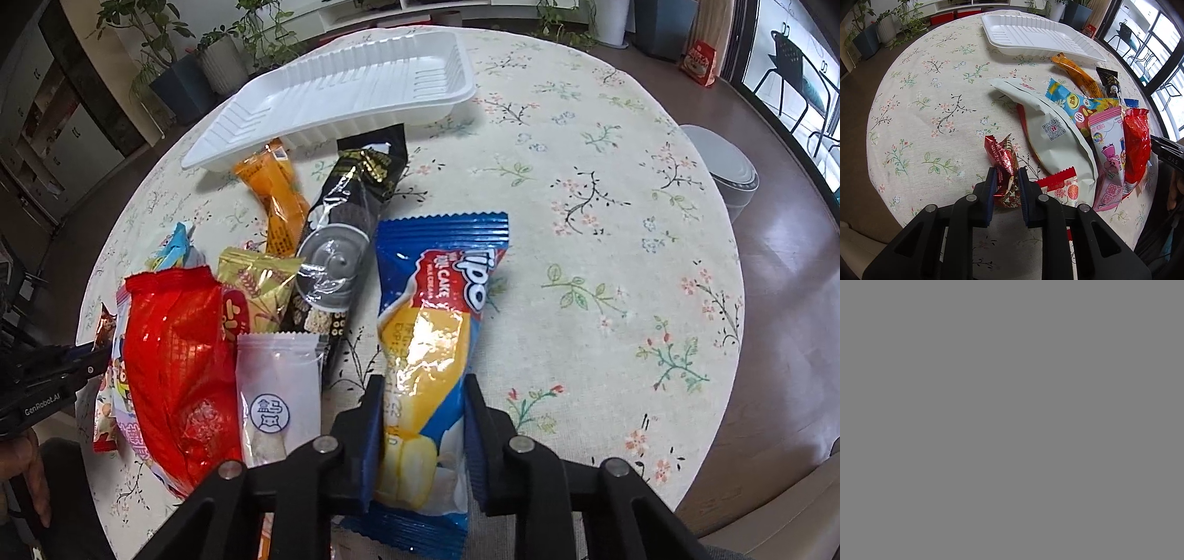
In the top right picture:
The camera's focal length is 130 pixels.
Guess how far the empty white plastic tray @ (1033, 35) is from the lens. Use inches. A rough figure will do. About 11 inches from the camera.
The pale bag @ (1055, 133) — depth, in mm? It's about 127 millimetres away.
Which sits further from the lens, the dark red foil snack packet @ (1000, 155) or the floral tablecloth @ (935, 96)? Probably the floral tablecloth.
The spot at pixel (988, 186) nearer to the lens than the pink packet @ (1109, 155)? Yes
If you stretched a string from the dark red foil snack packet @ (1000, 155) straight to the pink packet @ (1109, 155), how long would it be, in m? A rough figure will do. They're about 0.11 metres apart.
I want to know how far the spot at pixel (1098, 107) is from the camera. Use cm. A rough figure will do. Looks like 14 centimetres.
